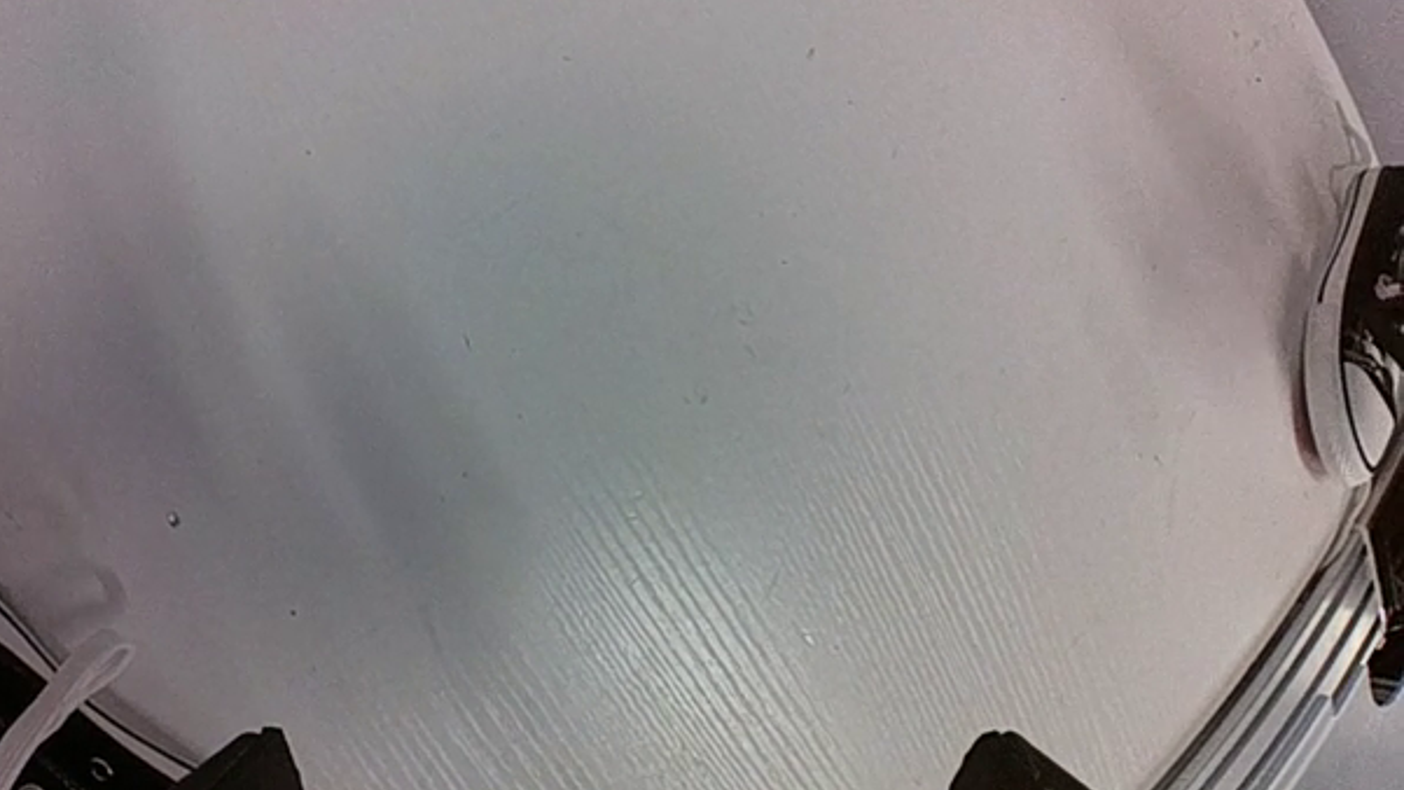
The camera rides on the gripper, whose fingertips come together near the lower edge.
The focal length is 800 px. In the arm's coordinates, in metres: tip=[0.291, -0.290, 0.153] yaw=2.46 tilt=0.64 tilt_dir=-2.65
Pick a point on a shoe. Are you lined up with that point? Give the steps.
Shoe: at (99, 767)
Spot straight below the gripper: (504, 613)
Offset right in the picture ≈ -0.125 m
Offset up in the picture ≈ -0.046 m
Picture right, in the arm's axes = (cos(yaw), sin(yaw)) = (cos(2.46), sin(2.46)) = (-0.777, 0.630)
Picture up, in the arm's axes = (-sin(yaw), cos(yaw)) = (-0.630, -0.777)
Move = offset right × picture right + offset up × picture up = -0.125 × (-0.777, 0.630) + (-0.046) × (-0.630, -0.777) = (0.126, -0.043) m
New position = tip + move = (0.291, -0.290) + (0.126, -0.043) = (0.417, -0.333) m
Distance to move = √(0.126² + (-0.043)²) = 0.133 m
Lined up (within 0.02 m)? 0.133 ≥ 0.02, so no
